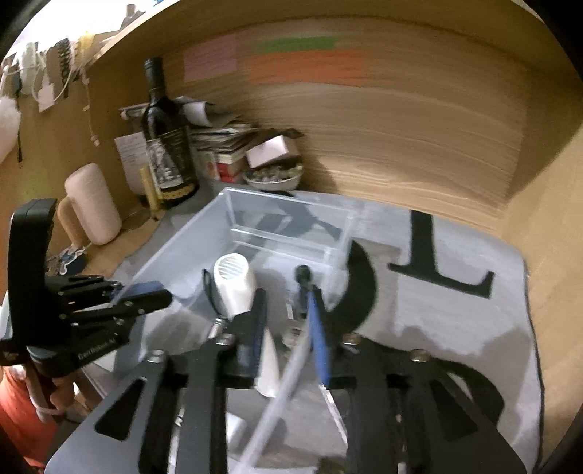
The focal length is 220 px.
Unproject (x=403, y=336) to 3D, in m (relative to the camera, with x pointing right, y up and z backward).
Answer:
(0.120, -0.095, -0.191)

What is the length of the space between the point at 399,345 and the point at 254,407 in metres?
0.15

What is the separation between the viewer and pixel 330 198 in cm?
37.7

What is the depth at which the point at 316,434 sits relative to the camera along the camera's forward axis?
130mm

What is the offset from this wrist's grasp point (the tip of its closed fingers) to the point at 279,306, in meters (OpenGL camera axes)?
(-0.007, -0.031, -0.102)

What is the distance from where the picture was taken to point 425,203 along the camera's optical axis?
366 millimetres

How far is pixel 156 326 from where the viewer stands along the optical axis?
0.686 feet

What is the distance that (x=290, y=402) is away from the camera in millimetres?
154

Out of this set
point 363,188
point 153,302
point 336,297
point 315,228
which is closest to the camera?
point 153,302

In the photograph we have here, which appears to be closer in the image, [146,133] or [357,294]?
[357,294]

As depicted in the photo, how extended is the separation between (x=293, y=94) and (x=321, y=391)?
436mm

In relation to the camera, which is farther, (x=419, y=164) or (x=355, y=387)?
(x=419, y=164)

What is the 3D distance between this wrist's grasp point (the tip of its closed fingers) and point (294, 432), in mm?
116

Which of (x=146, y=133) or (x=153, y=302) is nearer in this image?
(x=153, y=302)

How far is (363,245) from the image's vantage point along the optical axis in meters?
0.29

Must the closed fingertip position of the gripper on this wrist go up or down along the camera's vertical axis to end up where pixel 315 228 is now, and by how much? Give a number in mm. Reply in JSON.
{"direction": "up", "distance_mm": 52}

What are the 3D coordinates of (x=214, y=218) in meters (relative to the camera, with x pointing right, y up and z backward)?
(-0.086, 0.028, -0.265)

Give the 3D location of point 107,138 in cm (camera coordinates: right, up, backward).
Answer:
(-36.9, 21.5, -32.0)

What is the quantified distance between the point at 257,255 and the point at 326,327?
0.21 meters

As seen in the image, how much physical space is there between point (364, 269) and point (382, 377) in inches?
8.44

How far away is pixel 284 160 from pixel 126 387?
1.276ft

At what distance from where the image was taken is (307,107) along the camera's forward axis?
353mm

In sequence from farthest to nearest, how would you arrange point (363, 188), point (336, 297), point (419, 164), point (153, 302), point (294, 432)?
point (363, 188) > point (419, 164) > point (336, 297) > point (153, 302) > point (294, 432)

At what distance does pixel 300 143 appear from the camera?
1.320 ft

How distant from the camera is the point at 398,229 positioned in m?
0.31

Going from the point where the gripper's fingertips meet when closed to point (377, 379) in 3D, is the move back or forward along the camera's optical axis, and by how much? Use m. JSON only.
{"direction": "back", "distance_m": 0.071}

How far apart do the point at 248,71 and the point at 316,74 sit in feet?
0.44
